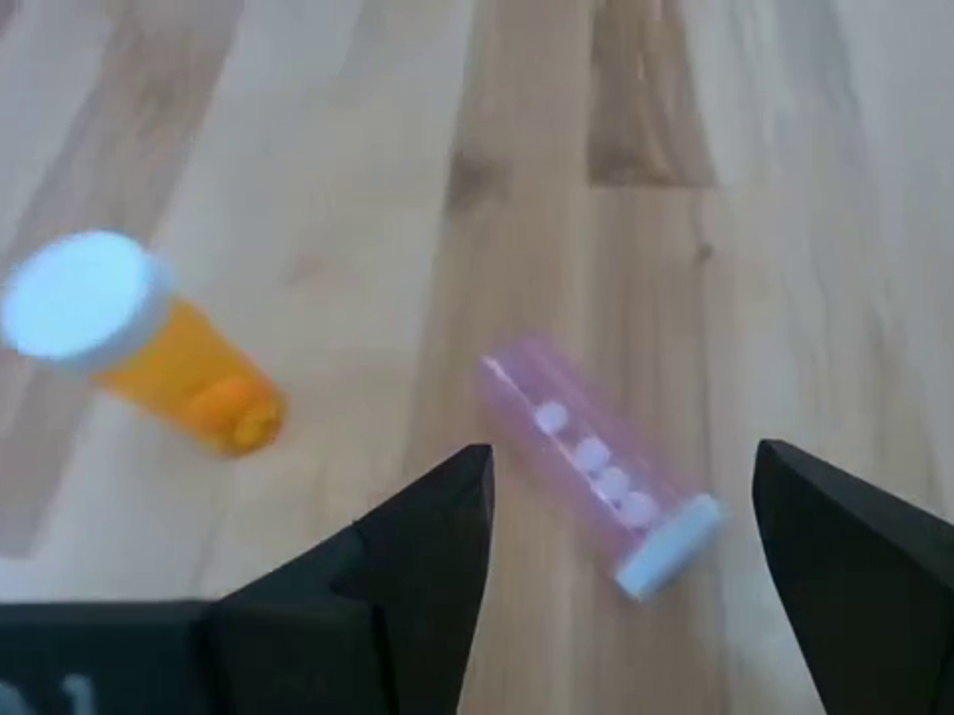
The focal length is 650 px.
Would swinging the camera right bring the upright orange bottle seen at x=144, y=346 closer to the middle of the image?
no
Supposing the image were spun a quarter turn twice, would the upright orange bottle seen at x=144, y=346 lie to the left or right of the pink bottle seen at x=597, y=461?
right
